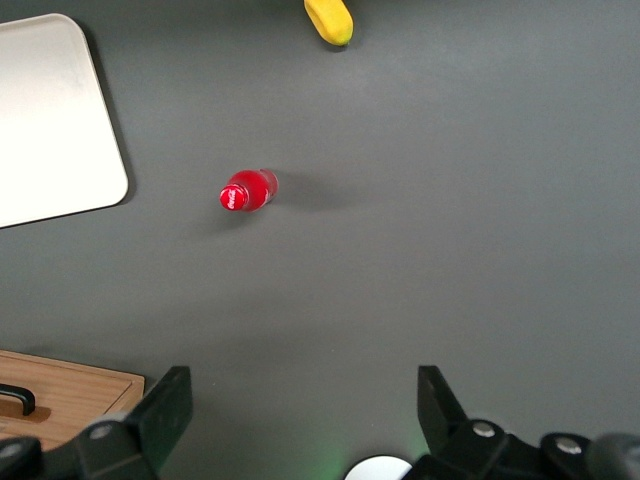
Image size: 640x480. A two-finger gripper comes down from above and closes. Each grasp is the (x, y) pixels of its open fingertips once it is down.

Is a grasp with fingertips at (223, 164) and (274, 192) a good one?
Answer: No

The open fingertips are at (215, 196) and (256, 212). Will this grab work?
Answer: Yes

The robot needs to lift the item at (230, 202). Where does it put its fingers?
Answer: [[215, 178], [265, 207]]

